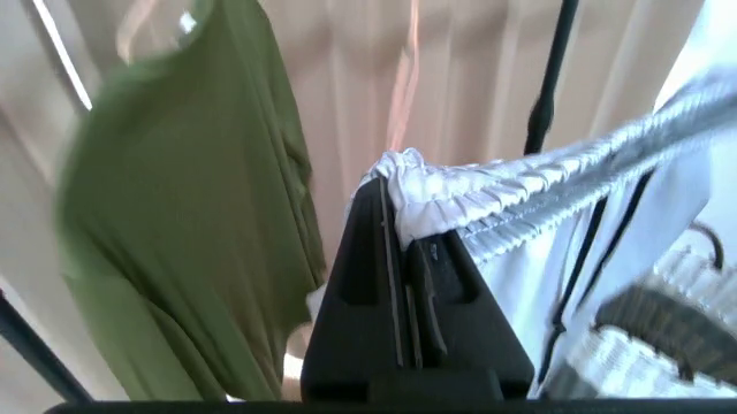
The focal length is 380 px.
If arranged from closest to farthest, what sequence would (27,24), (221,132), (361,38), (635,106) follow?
(221,132)
(27,24)
(361,38)
(635,106)

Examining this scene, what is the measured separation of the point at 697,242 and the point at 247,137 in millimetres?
934

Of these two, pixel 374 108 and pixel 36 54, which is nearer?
pixel 36 54

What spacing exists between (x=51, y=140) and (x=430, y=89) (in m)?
0.680

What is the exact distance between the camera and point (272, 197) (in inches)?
18.54

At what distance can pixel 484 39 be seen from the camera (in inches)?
30.67

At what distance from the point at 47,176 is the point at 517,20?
92.8 centimetres

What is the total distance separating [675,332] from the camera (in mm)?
886

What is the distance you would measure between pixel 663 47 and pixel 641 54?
0.222ft

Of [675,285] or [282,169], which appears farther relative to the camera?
[675,285]

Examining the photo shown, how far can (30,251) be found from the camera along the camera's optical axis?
67.9 cm

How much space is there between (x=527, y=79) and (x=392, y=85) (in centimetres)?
35.7

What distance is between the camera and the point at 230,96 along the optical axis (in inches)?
14.56

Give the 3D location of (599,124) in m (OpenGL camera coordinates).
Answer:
(0.678, 0.242, -1.084)

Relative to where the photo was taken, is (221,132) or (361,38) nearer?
(221,132)

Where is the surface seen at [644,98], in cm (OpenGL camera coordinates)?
(82.1, 32.4, -109.9)

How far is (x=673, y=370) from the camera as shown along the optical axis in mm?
630

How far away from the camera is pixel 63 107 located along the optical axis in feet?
1.822

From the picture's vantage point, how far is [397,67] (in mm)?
747

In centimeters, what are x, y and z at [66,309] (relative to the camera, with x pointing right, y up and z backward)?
(-61.0, -20.8, -77.3)

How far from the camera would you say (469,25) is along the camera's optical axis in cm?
75.0

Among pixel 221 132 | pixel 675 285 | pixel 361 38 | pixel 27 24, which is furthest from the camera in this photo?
pixel 675 285

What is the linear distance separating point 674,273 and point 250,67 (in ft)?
3.206
